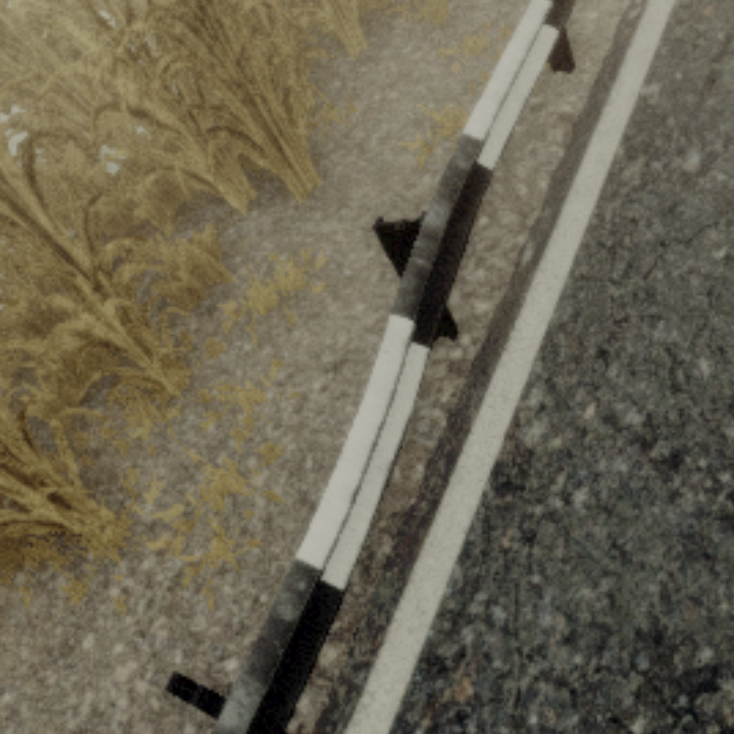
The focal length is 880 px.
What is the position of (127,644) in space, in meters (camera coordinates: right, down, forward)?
(-1.08, 1.21, 4.29)

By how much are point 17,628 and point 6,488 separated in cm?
80

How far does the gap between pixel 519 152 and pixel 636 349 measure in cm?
165

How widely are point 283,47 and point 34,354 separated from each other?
7.83 feet

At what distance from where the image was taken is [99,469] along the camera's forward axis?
16.1 feet

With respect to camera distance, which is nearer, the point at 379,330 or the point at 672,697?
the point at 672,697

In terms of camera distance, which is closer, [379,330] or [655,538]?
[655,538]

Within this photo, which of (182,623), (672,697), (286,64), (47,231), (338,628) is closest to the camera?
(672,697)

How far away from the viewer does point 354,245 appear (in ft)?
16.8

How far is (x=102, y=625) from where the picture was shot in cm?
439

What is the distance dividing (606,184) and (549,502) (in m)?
1.75

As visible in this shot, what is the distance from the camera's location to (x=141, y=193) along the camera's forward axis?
5.22 m

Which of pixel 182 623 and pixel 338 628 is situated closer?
pixel 338 628

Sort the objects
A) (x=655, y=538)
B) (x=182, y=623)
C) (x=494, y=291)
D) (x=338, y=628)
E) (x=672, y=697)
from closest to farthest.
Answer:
(x=672, y=697) < (x=655, y=538) < (x=338, y=628) < (x=182, y=623) < (x=494, y=291)

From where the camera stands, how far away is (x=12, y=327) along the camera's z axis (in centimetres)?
540

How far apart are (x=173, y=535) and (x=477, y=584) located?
162 cm

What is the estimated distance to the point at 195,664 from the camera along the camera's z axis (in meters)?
4.12

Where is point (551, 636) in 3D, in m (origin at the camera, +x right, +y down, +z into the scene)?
(0.68, 0.95, 3.44)

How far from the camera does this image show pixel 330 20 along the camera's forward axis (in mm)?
5734

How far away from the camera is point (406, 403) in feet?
11.4

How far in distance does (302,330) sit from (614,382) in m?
1.80

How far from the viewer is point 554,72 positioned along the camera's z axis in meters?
5.24

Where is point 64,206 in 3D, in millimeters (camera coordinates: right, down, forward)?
(-2041, -1113, 5862)
